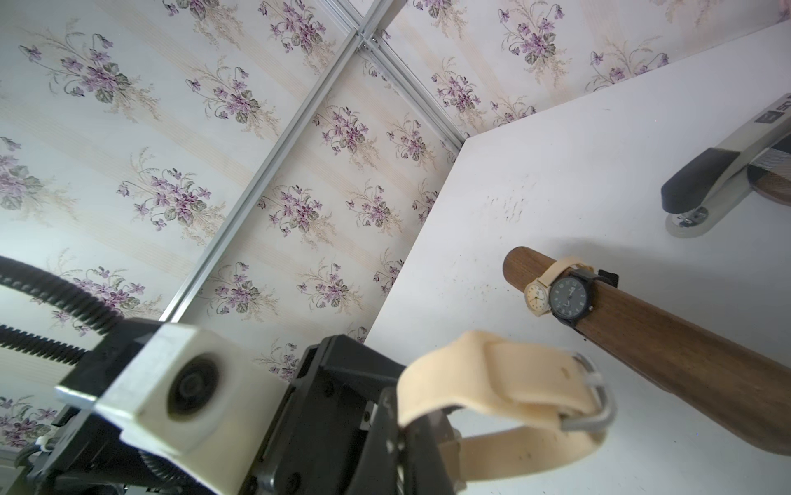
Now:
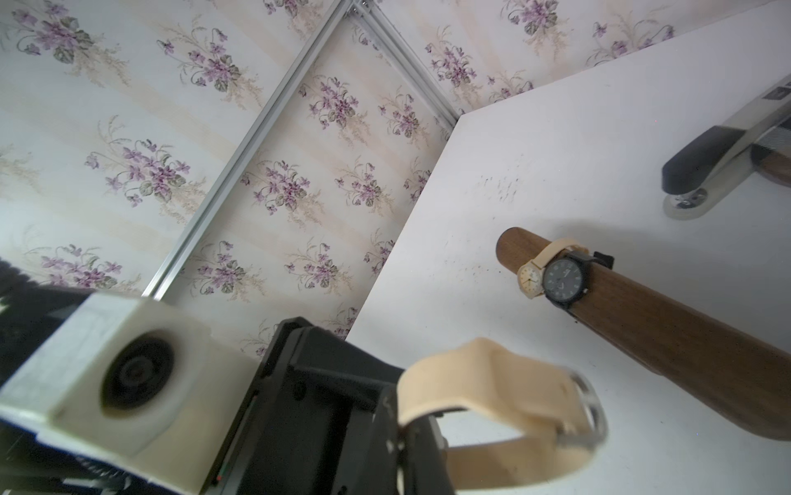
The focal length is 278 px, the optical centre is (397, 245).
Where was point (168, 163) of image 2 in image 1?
[191, 190]
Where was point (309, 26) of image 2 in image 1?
[323, 61]
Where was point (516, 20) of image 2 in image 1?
[516, 51]
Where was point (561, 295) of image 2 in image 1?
[568, 313]
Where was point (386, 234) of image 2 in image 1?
[395, 253]
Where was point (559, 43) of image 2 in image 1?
[559, 70]
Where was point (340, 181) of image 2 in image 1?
[351, 203]
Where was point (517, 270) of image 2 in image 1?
[524, 288]
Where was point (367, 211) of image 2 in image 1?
[377, 231]
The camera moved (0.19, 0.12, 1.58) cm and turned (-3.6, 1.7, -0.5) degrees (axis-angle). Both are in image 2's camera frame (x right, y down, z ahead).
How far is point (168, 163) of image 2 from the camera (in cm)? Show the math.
Match in image 1: (191, 190)
Lens distortion: small
Corrected for the turn = (191, 190) rotated by (3.6, -1.7, 0.5) degrees = (175, 168)
Shift in x = 175 - 168 = 7 px, too small to triangulate
Depth by eye ≈ 52.4 cm
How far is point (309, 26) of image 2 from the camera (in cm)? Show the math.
Match in image 1: (323, 61)
Lens distortion: small, but non-square pixels can throw off triangulation
Depth by eye ≈ 62.0 cm
